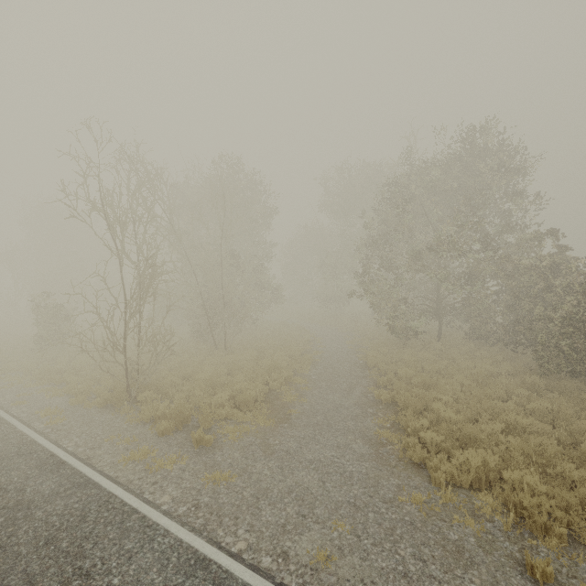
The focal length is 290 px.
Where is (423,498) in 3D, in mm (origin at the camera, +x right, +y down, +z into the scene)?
(2461, 3878, 5527)

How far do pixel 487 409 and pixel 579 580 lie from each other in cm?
514

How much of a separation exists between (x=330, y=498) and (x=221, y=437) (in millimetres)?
3588

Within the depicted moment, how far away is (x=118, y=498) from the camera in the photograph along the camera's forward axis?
565 centimetres

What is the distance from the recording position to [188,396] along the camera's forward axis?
11.5 meters

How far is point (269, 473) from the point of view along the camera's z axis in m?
6.54

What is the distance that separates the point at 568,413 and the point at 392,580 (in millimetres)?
7490

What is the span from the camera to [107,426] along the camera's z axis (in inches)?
348

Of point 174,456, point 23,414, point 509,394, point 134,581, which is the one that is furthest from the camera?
point 509,394

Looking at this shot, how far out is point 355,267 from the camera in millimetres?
28078

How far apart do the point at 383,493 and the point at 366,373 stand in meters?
8.24

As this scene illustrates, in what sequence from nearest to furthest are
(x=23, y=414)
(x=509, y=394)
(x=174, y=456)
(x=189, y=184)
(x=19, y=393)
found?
(x=174, y=456) < (x=23, y=414) < (x=509, y=394) < (x=19, y=393) < (x=189, y=184)

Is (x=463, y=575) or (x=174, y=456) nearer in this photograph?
(x=463, y=575)

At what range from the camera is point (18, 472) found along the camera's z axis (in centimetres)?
640

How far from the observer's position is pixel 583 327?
10578mm

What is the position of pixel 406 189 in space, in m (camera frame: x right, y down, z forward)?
(6.60, -5.96, 16.95)

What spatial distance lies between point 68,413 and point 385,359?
13.6 m

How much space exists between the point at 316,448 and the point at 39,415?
9198 mm

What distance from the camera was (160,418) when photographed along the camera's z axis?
909 centimetres

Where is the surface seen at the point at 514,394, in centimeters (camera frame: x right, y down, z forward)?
(797, 364, 1055)

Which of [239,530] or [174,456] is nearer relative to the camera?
[239,530]

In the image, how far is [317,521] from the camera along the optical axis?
206 inches

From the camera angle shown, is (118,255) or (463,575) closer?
(463,575)
